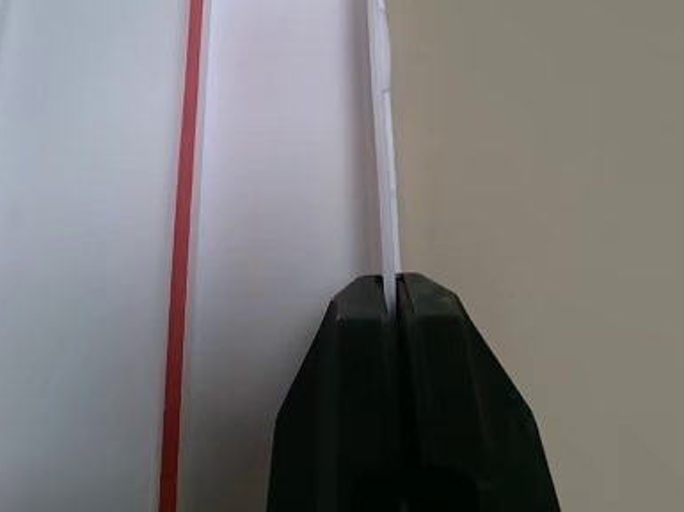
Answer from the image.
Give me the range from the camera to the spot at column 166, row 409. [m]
0.121
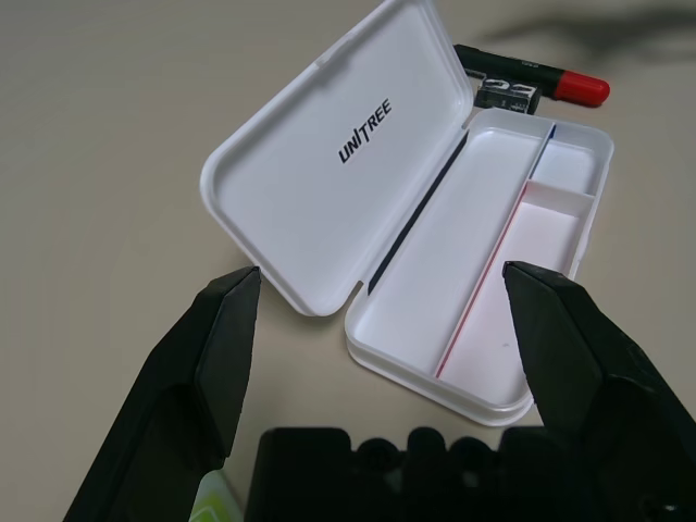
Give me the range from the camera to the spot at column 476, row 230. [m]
0.240
